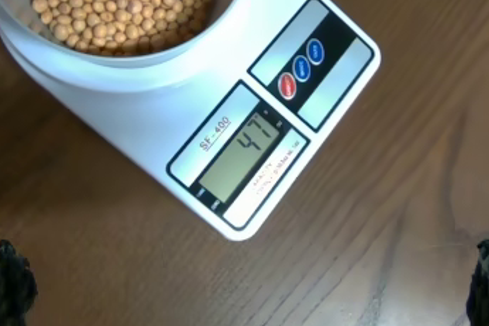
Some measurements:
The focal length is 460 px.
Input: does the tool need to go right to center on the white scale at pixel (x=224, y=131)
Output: no
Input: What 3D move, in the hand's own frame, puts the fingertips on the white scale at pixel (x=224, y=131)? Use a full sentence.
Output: The hand-frame displacement from the fingertips to the white scale at pixel (x=224, y=131) is 1.7 cm left, 5.1 cm down and 16.0 cm forward.
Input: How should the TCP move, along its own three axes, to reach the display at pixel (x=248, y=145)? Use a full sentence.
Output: Using the gripper's own axes, the move from the fingertips to the display at pixel (x=248, y=145) is 0.3 cm left, 5.9 cm down and 15.8 cm forward.
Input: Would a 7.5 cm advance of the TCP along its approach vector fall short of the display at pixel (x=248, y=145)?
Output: yes
